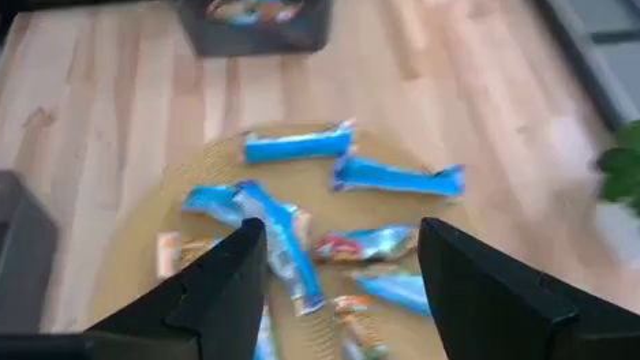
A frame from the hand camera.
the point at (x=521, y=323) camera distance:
2.6 inches
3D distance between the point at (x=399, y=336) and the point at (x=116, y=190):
12.5 inches
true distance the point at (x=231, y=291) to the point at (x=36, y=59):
24.8 inches
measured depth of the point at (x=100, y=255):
16.8 inches
